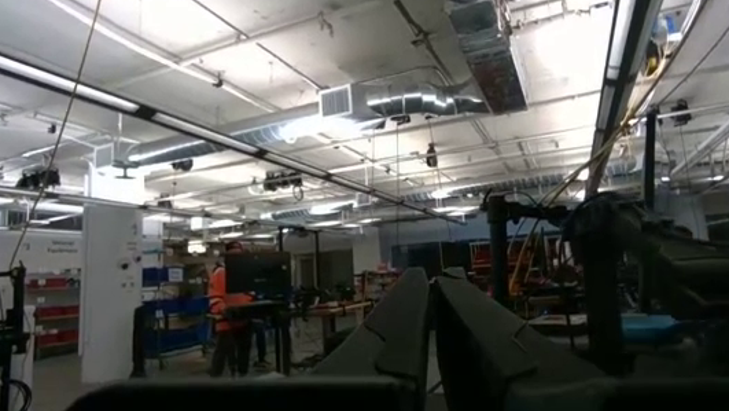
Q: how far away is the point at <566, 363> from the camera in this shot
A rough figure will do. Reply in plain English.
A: 6 centimetres.
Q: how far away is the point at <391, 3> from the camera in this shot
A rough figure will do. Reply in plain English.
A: 307 centimetres.
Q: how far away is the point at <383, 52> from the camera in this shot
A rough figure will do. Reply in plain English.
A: 360 centimetres.
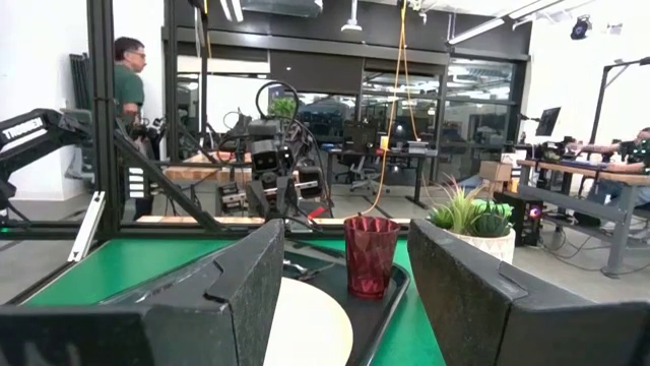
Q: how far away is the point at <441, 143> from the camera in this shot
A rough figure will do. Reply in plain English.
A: 492 centimetres.
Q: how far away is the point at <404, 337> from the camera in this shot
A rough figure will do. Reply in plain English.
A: 43 centimetres.
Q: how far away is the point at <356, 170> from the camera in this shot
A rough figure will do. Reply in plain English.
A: 431 centimetres.
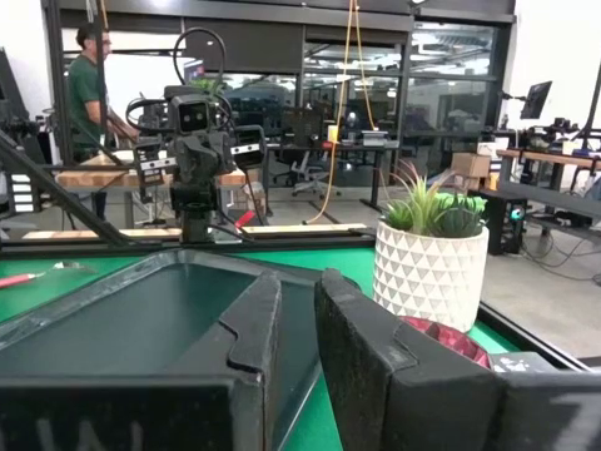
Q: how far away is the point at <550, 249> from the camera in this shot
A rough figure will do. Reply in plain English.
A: 341 centimetres.
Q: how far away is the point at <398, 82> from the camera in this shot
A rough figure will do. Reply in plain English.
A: 484 centimetres.
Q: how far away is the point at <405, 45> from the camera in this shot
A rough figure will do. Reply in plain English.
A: 473 centimetres.
